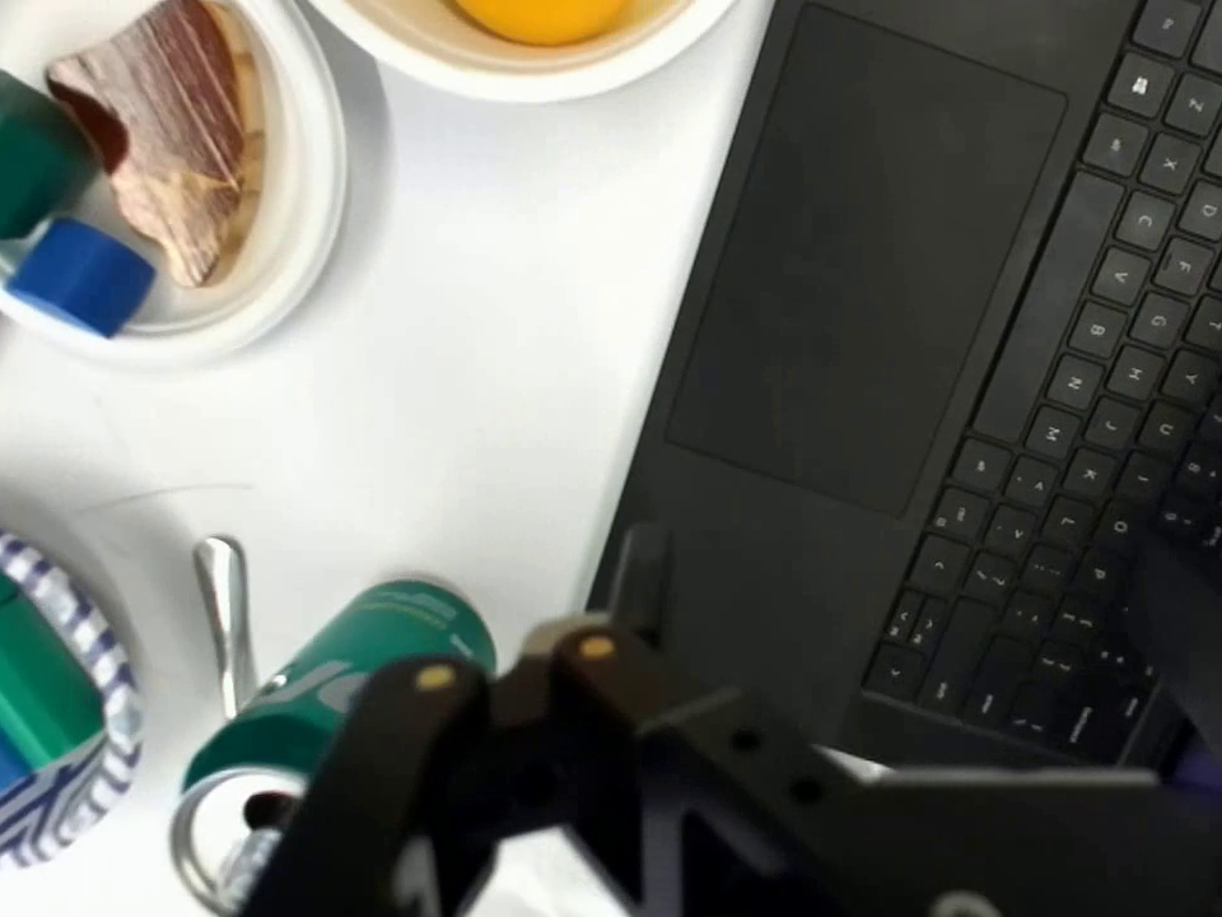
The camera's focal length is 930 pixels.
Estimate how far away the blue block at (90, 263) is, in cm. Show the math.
True size ≈ 3.2 cm
Endpoints: (59, 317), (108, 234)
Size in pixels = √((108 − 59)² + (317 − 234)²) = 96 px
Depth = focal length × true size ÷ size in pixels = 930 × 3.2 ÷ 96 = 31.0 cm
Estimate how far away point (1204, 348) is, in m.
0.317
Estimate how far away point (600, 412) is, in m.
0.333
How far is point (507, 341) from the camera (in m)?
0.327
